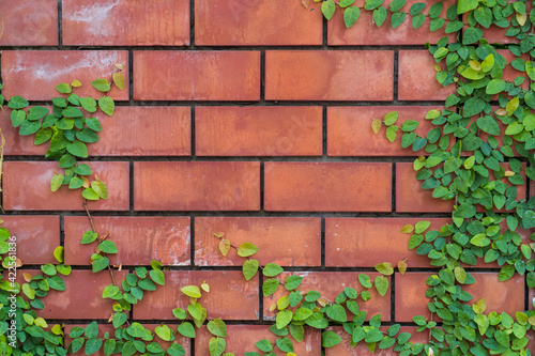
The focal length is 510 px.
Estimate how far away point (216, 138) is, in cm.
82.7
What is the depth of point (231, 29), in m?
0.819
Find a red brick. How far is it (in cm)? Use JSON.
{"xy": [330, 75], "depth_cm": 82.3}
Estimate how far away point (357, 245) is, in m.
0.835
